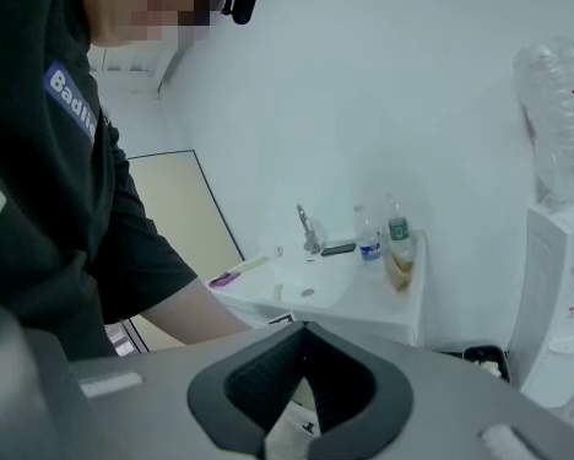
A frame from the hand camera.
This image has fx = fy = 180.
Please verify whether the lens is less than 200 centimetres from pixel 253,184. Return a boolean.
True
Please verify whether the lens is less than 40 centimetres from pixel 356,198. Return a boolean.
False
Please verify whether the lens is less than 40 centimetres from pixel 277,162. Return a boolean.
False
